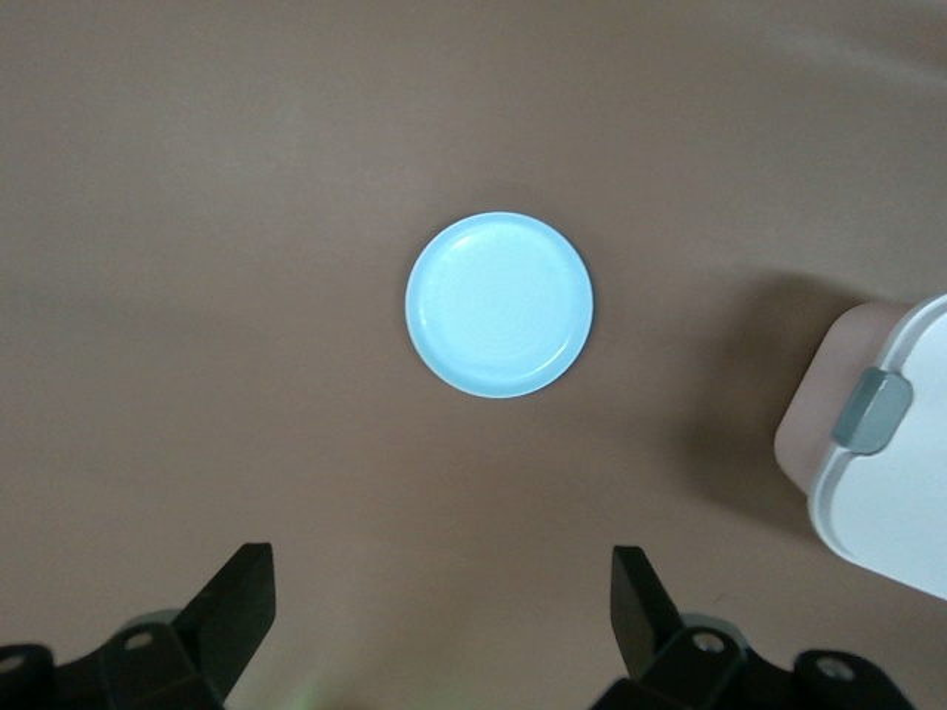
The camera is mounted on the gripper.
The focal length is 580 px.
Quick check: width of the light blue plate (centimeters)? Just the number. 18.7
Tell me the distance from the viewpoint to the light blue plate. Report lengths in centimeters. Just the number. 58.4
